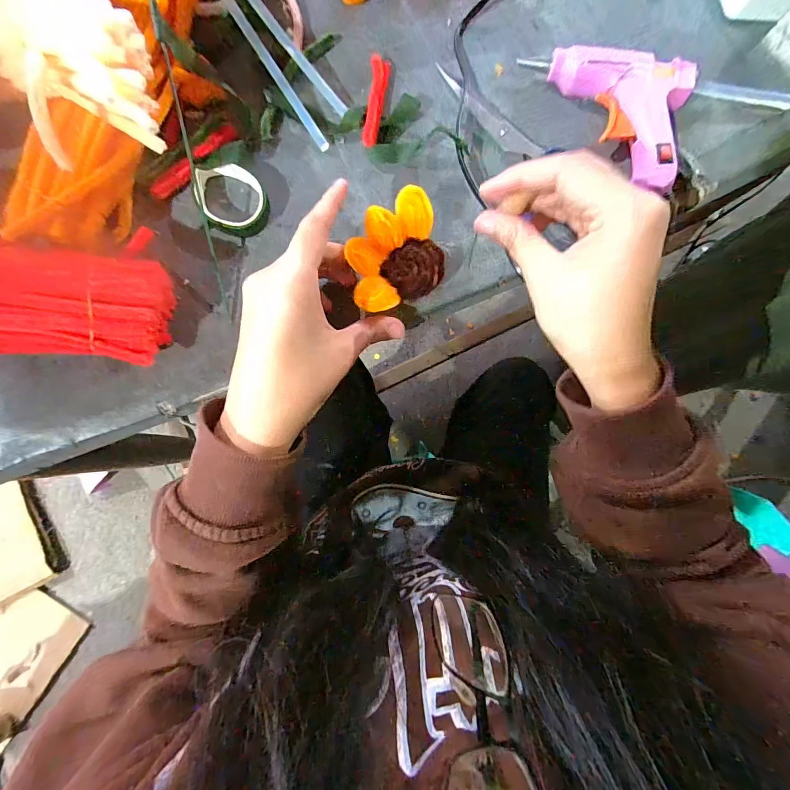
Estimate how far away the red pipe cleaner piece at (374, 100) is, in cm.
27.9
